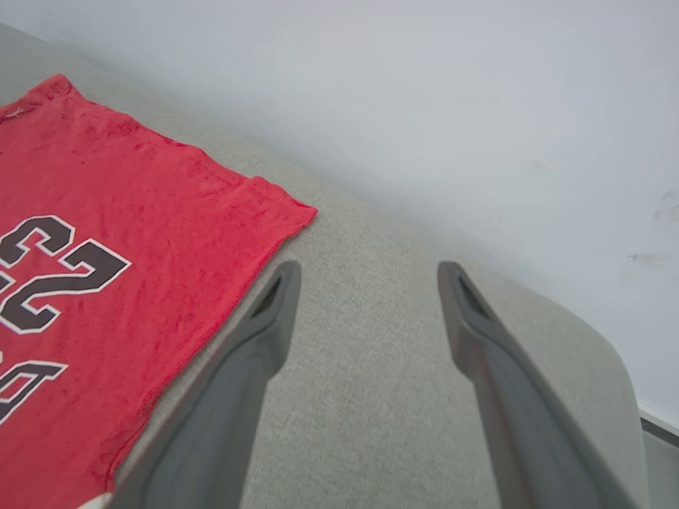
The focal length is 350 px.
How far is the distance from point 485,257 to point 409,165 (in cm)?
20.7

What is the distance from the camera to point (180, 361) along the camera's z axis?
25.0 cm

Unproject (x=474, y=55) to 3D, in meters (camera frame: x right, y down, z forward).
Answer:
(0.159, -0.235, 0.387)

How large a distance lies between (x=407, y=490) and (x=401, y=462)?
18 millimetres

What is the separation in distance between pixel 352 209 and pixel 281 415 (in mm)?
233

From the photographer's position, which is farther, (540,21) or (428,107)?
(428,107)

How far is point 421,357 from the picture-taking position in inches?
11.77

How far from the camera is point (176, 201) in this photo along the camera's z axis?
1.108ft

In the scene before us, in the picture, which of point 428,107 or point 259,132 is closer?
point 428,107

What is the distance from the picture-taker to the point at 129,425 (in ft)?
0.734

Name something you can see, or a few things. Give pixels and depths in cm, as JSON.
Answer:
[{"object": "pale wall", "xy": [478, 107], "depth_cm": 42.3}]

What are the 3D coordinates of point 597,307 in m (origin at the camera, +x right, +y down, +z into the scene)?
(0.430, 0.088, 0.538)

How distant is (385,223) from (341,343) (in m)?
0.166

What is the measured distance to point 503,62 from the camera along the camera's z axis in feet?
1.244

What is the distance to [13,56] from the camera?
0.429 m

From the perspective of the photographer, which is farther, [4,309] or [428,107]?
[428,107]

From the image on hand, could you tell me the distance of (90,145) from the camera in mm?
358

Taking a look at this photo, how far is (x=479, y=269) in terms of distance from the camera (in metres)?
0.401
